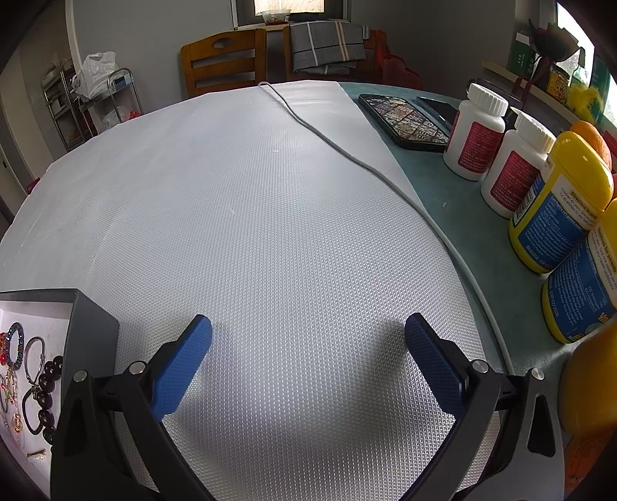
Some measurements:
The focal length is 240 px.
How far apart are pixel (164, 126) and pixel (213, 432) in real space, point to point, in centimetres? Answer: roughly 39 centimetres
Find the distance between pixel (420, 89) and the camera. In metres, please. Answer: Somewhere near 0.66 metres.
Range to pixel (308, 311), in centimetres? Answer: It's 12 centimetres away.
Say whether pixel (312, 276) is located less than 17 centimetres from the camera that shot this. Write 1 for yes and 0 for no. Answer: 1
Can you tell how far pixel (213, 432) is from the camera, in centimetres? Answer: The depth is 8 centimetres.
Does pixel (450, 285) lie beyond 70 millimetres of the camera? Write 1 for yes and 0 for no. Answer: 1
